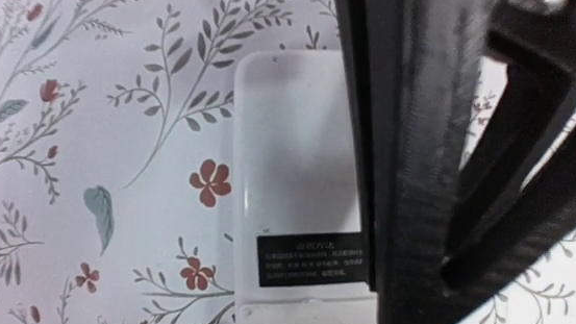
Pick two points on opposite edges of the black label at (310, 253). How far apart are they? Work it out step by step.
True size ≈ 1.7 cm
Edge pixels: (310, 235), (312, 285)
Size in pixels = √((312 - 310)² + (285 - 235)²) = 50 px
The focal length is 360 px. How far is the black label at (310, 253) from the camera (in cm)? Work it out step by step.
Distance from the camera = focal length × true size / size in pixels = 360 × 1.7 / 50 = 12.2 cm
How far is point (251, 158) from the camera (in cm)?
11.7
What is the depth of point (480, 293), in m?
0.06
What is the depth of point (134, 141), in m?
0.13
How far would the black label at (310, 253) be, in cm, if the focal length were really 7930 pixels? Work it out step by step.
Distance from the camera = focal length × true size / size in pixels = 7930 × 1.7 / 50 = 269.6 cm
